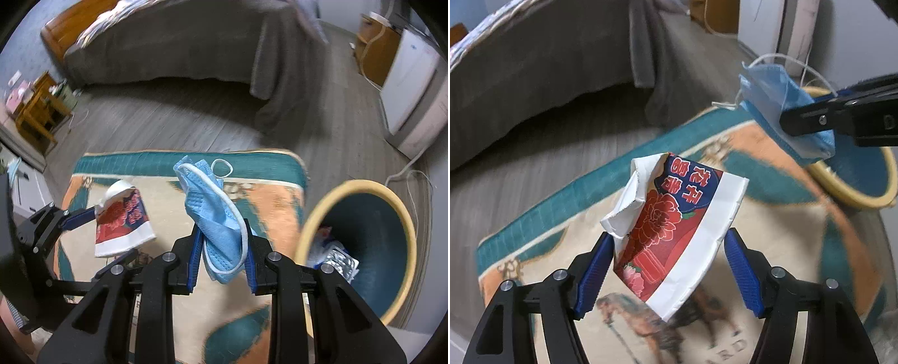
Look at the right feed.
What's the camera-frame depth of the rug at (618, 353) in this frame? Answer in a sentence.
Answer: Along the camera's viewing axis, the rug at (618, 353) is 146 mm out.
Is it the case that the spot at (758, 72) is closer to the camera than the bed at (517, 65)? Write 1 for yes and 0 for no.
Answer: 1
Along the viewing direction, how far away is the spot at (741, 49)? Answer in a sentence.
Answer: The z-distance from the camera to the spot at (741, 49) is 949 mm.
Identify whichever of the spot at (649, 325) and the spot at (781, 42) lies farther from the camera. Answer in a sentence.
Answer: In this photo, of the spot at (649, 325) and the spot at (781, 42), the more distant one is the spot at (781, 42).
